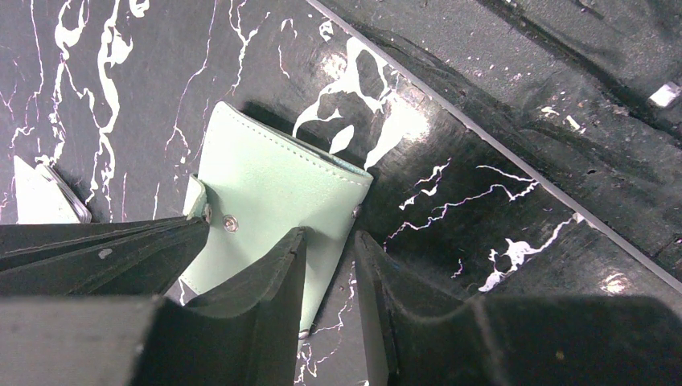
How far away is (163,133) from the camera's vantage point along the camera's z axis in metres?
0.190

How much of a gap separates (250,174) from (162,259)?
0.049 meters

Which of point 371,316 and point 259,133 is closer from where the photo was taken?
point 371,316

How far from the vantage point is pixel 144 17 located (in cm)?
17.3

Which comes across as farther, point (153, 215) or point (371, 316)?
point (153, 215)

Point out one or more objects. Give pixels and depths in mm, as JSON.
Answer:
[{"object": "wallet", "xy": [273, 193], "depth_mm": 150}]

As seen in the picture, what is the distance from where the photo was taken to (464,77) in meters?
0.131

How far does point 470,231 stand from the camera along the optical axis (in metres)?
0.130

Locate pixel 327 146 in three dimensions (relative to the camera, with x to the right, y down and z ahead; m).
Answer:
(-0.003, -0.021, 0.147)

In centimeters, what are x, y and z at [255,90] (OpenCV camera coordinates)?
(-3.6, -4.8, 15.6)

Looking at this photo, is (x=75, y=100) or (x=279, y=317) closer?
(x=279, y=317)

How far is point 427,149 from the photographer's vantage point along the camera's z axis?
13.0cm

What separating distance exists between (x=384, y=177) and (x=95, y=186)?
0.675 feet

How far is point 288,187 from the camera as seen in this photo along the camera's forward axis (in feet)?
0.480

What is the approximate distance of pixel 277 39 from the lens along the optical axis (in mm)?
144

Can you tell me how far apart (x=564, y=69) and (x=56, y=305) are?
14.4cm

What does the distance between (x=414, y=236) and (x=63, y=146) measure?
248mm

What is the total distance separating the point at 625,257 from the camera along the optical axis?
0.111 meters
